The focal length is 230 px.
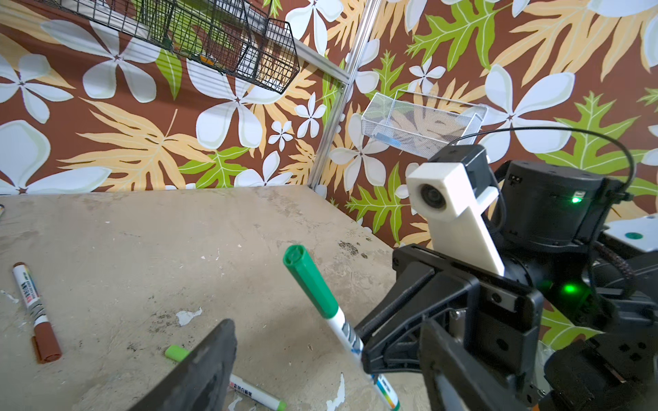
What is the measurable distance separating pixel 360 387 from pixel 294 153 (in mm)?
667

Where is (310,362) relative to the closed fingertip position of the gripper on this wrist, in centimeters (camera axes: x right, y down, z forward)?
(-2.2, 14.8, 21.4)

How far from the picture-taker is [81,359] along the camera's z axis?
8.92 inches

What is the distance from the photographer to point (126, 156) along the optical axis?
1.554 feet

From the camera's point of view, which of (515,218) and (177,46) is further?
(177,46)

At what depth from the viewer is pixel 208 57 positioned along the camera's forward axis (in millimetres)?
476

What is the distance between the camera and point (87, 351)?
0.767 ft

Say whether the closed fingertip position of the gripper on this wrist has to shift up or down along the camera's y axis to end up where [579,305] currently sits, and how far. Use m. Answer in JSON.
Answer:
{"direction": "down", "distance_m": 0.026}

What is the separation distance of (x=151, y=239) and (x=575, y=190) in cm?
52.6

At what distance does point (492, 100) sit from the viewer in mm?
567

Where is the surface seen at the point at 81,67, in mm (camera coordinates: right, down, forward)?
(-402, -208, 376)

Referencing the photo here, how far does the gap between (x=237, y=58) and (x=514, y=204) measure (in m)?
0.58

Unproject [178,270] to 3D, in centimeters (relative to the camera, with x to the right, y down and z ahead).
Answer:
(-22.9, 9.6, 35.3)

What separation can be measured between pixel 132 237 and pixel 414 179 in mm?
441

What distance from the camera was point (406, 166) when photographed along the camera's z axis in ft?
2.36

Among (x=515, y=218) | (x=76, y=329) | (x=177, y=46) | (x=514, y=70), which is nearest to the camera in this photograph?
(x=515, y=218)

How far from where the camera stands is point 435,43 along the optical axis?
64.0 cm

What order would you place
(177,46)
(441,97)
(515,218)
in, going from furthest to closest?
1. (441,97)
2. (177,46)
3. (515,218)

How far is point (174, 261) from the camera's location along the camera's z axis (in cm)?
36.5

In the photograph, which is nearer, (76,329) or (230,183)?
(76,329)

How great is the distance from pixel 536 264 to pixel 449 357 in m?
0.17

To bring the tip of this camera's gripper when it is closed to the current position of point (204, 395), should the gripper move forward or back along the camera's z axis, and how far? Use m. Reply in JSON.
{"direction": "back", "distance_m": 0.019}

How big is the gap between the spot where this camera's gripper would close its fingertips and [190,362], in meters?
0.05

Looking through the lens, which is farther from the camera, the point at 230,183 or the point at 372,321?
the point at 230,183

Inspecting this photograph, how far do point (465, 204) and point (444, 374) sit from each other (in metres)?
0.10

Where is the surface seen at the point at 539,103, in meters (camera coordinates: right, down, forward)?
(0.474, -0.207, 0.514)

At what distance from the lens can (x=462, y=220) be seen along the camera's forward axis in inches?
6.03
